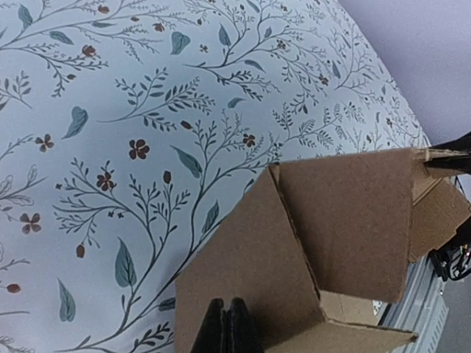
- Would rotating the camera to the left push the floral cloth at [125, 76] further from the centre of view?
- No
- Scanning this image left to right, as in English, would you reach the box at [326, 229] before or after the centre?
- After
